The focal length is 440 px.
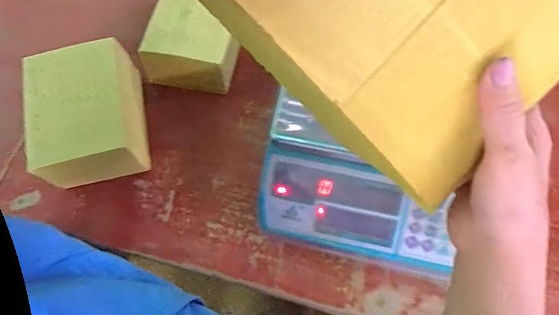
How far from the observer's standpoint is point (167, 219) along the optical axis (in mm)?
566

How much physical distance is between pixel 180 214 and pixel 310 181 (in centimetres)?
17.9

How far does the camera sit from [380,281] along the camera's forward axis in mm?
534

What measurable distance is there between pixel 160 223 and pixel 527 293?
0.429m

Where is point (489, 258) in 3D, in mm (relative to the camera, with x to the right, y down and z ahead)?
(128, 62, 268)

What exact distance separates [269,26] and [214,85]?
0.426 meters

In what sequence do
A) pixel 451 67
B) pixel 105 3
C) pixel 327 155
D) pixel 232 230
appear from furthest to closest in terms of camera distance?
pixel 105 3 → pixel 232 230 → pixel 327 155 → pixel 451 67

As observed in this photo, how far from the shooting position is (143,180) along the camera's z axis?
58.5 centimetres

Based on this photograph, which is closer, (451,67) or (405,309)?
(451,67)

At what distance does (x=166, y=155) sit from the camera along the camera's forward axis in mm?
596

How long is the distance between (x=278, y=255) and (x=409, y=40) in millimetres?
370

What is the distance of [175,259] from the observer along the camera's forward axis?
0.547 metres

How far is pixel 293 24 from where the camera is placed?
0.209 metres

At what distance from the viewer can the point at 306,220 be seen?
0.519m

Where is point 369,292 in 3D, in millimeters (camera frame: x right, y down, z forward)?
(108, 162, 527)

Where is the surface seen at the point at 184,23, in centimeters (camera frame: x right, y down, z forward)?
(-13.0, -18.5, 60.4)

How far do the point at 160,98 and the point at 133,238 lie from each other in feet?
0.655

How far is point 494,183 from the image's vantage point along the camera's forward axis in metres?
0.258

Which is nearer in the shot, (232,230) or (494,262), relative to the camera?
(494,262)

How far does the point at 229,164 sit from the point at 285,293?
0.606 feet

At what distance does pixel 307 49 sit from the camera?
214 mm

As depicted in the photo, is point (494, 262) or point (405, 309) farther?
point (405, 309)

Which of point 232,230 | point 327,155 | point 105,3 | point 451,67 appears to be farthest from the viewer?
point 105,3
